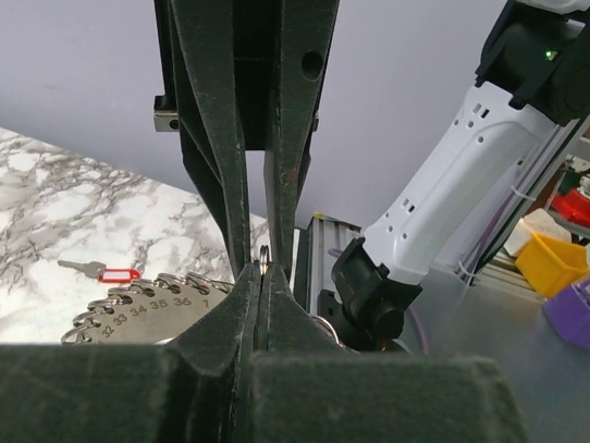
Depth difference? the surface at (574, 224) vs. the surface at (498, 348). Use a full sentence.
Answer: Along the depth axis, the surface at (574, 224) lies beyond the surface at (498, 348) by 22.0 inches.
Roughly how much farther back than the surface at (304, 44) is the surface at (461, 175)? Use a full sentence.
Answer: In this image, the surface at (461, 175) is behind the surface at (304, 44) by roughly 9.2 inches.
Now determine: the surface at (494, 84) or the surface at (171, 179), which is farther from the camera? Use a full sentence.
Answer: Comparing the surface at (494, 84) with the surface at (171, 179), the object at greater depth is the surface at (171, 179).
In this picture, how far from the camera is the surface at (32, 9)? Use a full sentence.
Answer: The surface at (32, 9) sits 24.6 inches from the camera.
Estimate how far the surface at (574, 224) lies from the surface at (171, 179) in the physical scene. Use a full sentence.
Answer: The 3D distance between the surface at (171, 179) and the surface at (574, 224) comes to 43.2 inches.
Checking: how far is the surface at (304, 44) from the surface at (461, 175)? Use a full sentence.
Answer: The surface at (304, 44) and the surface at (461, 175) sit about 10.8 inches from each other.
